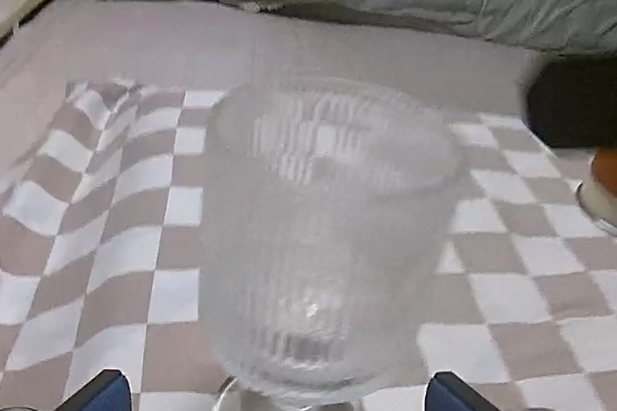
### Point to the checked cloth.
(579,321)

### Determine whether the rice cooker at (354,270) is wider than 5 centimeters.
not in the image

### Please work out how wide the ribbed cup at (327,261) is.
6.6 centimeters

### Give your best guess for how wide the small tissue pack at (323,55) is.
not in this picture

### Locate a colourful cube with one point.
not in view

